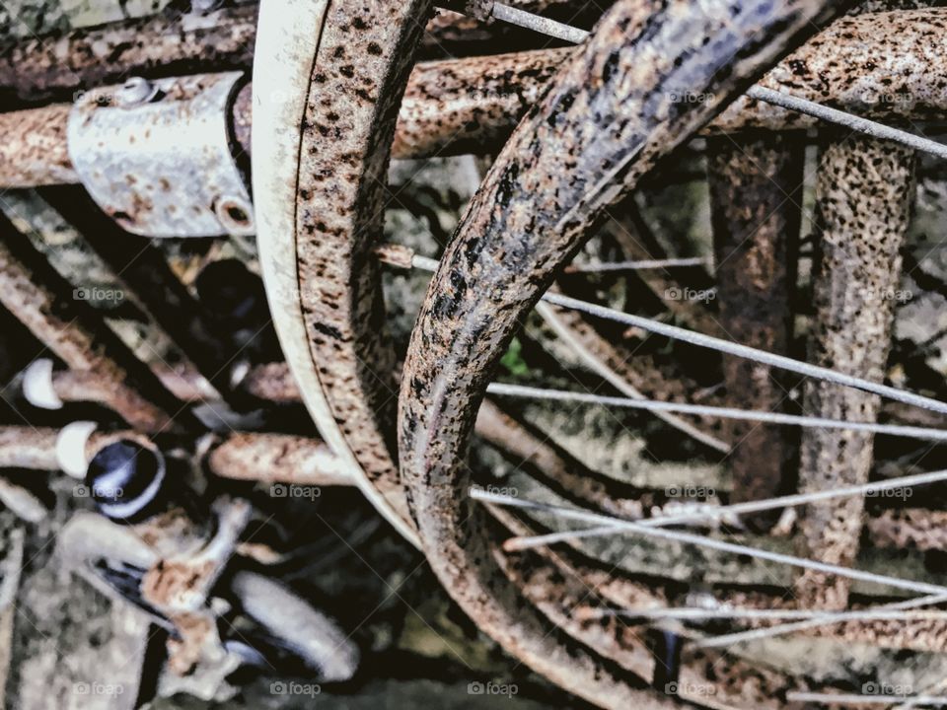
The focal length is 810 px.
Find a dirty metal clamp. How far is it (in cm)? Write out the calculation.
Position in the image: (164, 155)
Endpoints: (77, 98), (254, 224)
Size in pixels = √((254 - 77)² + (224 - 98)²) = 217 px
True size ≈ 5.3 cm
Depth = focal length · true size / size in pixels = 810 · 5.3 / 217 = 19.8 cm
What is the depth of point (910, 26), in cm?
16.1
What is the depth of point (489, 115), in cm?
17.8
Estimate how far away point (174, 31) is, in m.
0.232
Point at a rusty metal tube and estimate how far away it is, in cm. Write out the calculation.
Position in the image: (850, 334)
Endpoints: (823, 606), (866, 137)
Size in pixels = √((866 - 823)² + (606 - 137)²) = 471 px
True size ≈ 12.1 cm
Depth = focal length · true size / size in pixels = 810 · 12.1 / 471 = 20.8 cm
